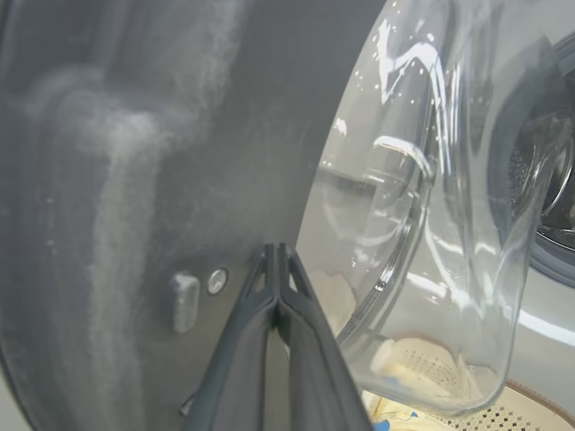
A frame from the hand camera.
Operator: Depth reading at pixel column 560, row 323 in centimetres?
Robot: About 43.0 centimetres.
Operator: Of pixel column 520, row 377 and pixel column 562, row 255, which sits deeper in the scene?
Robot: Pixel column 520, row 377.
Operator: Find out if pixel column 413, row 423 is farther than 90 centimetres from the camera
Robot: No.
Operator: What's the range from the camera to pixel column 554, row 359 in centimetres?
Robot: About 43.7 centimetres.
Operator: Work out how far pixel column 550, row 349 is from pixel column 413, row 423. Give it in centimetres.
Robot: About 21.8 centimetres.
